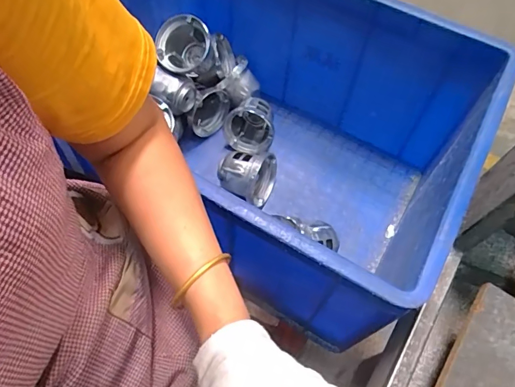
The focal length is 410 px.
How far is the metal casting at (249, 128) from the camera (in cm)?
76.6
